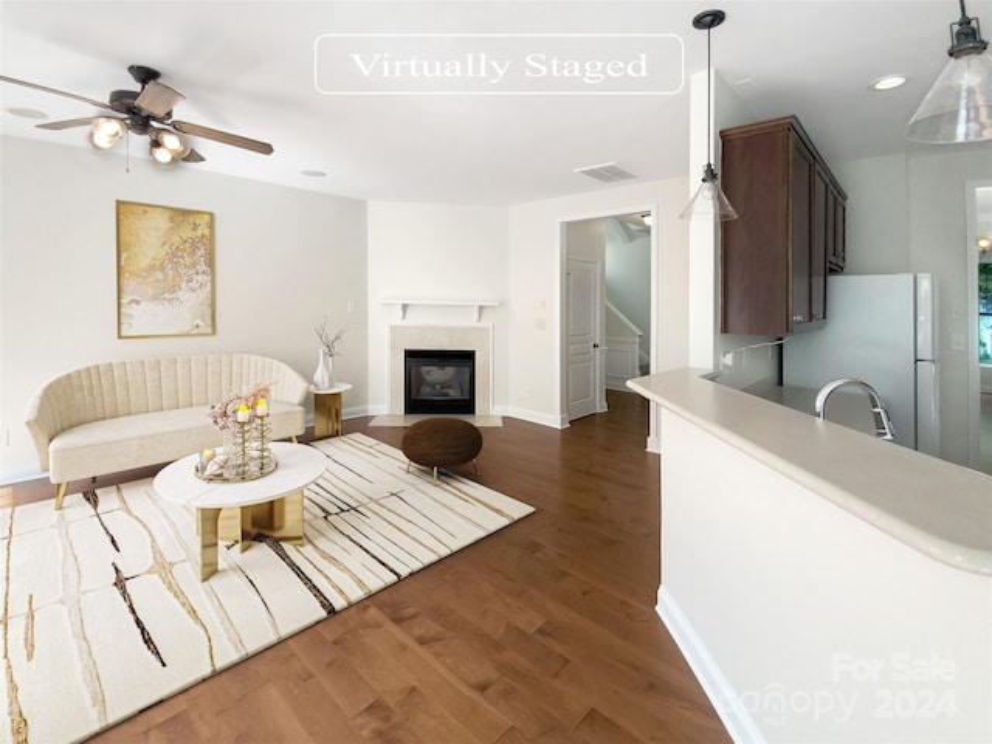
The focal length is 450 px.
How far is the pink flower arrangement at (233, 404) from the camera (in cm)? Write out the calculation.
Endpoints: (211, 421), (271, 387)
Real span ≈ 38.6 cm
Span in the image = √((271 − 211)² + (421 − 387)²) = 69 px
Depth = focal length × real span ÷ span in the image = 450 × 38.6 ÷ 69 = 251.7 cm
